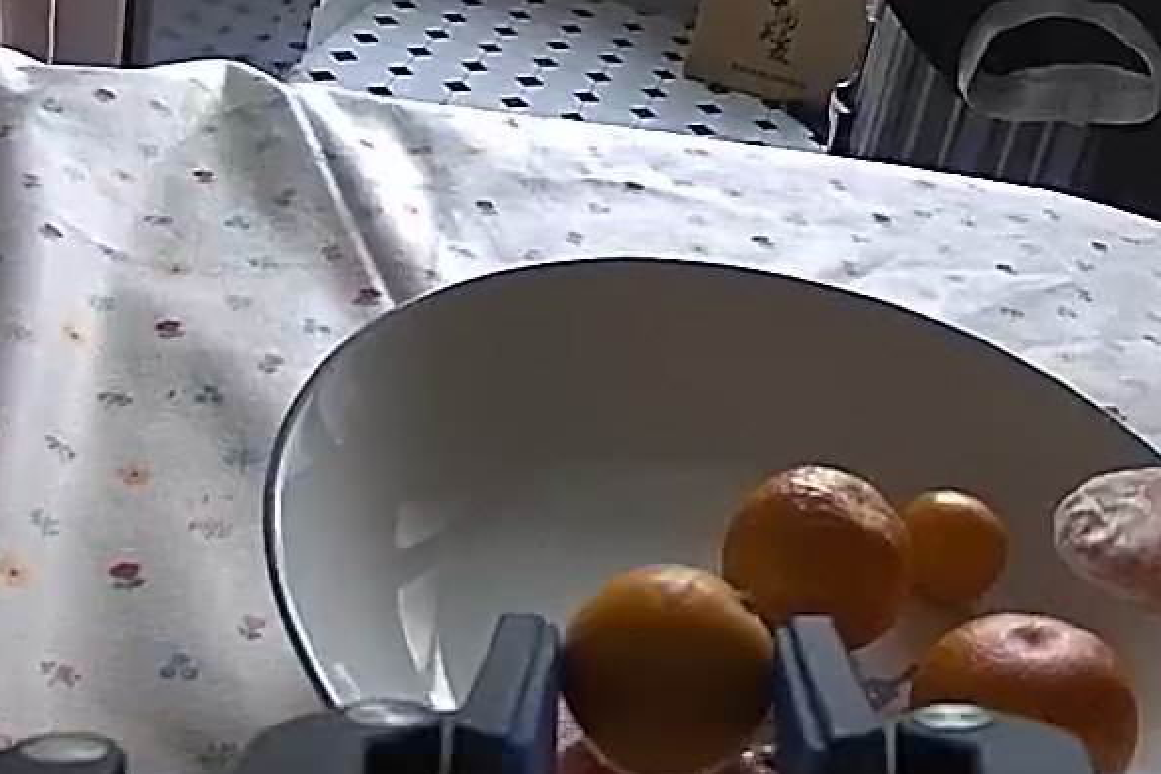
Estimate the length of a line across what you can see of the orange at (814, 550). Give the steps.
True span ≈ 3.6 cm
Edges: (727, 524), (905, 577)
Apparent span = √((905 - 727)² + (577 - 524)²) = 186 px
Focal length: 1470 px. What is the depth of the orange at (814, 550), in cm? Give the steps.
Depth = focal length · true span / apparent span = 1470 · 3.6 / 186 = 28.5 cm
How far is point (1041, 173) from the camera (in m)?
1.260
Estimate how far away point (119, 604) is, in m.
0.267
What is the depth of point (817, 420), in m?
0.344
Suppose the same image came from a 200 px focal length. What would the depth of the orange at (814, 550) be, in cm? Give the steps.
Depth = focal length · true span / apparent span = 200 · 3.6 / 186 = 3.9 cm
